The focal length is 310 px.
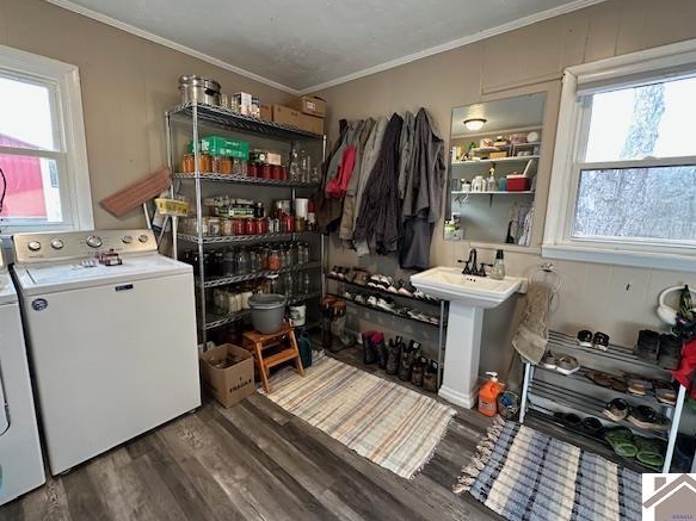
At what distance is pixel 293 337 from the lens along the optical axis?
244 centimetres

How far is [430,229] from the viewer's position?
2.47 metres

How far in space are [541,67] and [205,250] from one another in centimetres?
269

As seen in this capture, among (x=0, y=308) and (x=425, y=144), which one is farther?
(x=425, y=144)

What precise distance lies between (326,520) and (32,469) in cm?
134

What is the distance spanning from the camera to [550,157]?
196 cm

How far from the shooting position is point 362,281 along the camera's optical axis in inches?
109

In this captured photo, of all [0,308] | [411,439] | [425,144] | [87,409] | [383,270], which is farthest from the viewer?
[383,270]

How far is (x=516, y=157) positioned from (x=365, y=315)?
5.94ft

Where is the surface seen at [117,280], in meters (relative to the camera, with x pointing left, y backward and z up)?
(1.17, -1.57, -0.10)

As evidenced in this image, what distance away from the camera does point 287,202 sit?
9.49ft

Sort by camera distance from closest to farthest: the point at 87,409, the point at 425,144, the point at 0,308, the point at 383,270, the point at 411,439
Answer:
the point at 0,308
the point at 87,409
the point at 411,439
the point at 425,144
the point at 383,270

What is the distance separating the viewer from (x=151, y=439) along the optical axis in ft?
5.82

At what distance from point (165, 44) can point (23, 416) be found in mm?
2385

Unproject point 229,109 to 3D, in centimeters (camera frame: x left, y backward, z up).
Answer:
(85, -222, 109)

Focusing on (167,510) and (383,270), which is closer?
(167,510)

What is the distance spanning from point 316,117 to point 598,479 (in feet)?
10.3

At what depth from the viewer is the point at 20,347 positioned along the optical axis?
1.33 meters

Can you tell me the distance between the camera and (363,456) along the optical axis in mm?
1705

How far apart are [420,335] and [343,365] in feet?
2.33

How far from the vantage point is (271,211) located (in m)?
2.98

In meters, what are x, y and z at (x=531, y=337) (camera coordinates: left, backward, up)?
(-1.11, -1.90, -0.47)
